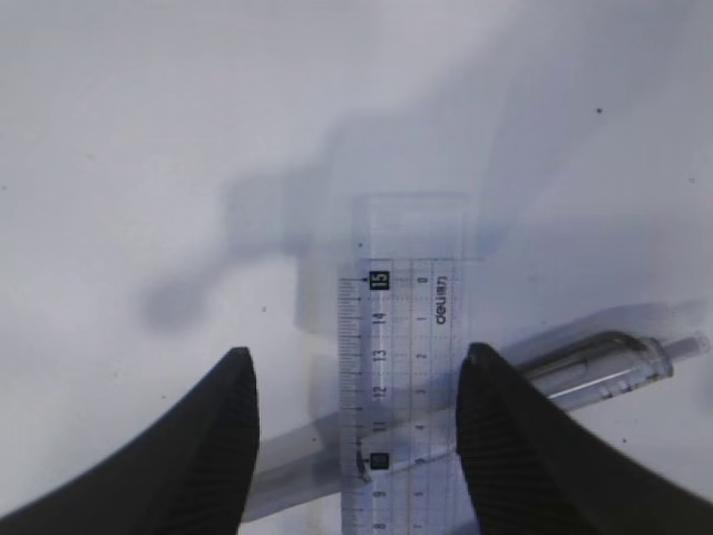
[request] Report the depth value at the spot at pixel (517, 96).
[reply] 0.135 metres.
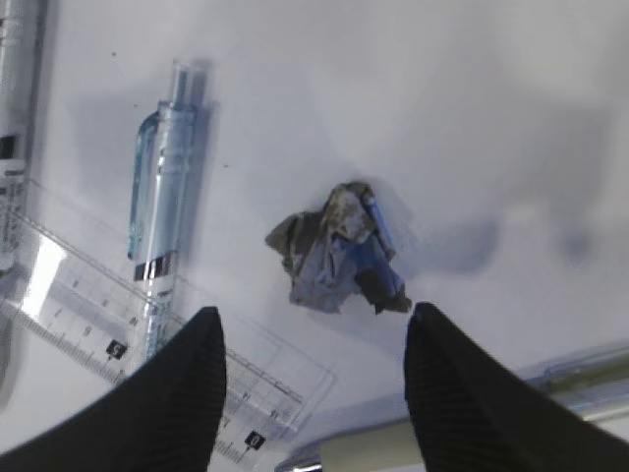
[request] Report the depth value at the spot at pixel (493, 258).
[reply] 0.144 metres.
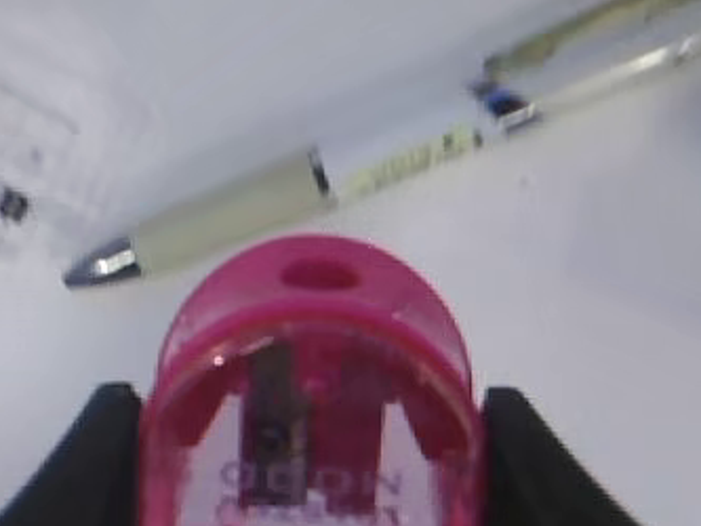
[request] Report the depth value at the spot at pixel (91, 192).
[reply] 0.202 metres.
